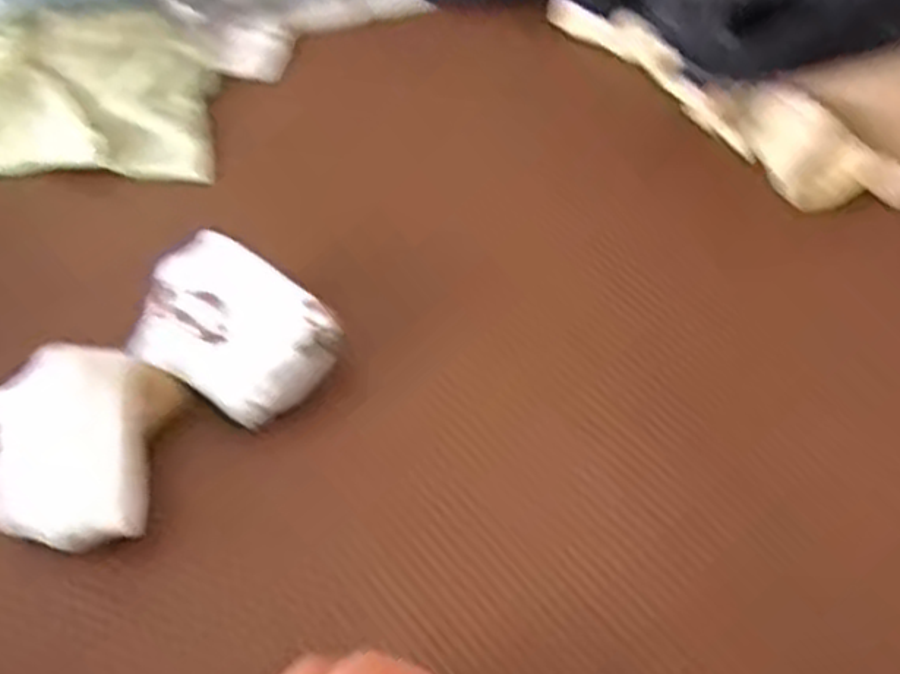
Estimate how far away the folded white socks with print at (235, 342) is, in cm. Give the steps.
Edge pixels: (153, 270), (323, 382)
Physical size ≈ 10.4 cm
Apparent size = √((323 - 153)² + (382 - 270)²) = 204 px
Focal length ≈ 1030 px
Depth = focal length × physical size / apparent size = 1030 × 10.4 / 204 = 52.5 cm
